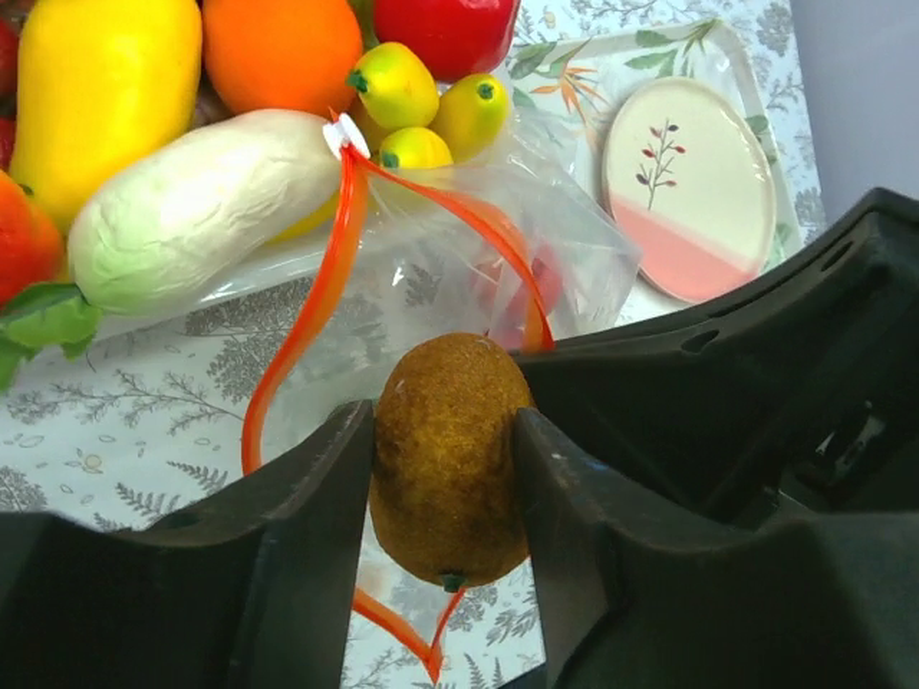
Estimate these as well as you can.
Sweeping your eyes across from the left edge, would the white radish at 201,216 be seen before or after the midpoint? Return JSON.
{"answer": "before"}

If the gripper moved left, as seen from its wrist camera, would that carry it toward the orange at 280,50? Return JSON.
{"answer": "yes"}

To help someone find the orange at 280,50, should I tell them to look right of the yellow fruit at 101,86 in the image? Return JSON.
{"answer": "yes"}

Do you agree or disagree: the gripper isn't to the right of the yellow fruit at 101,86 in the wrist camera image. Return JSON.
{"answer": "disagree"}

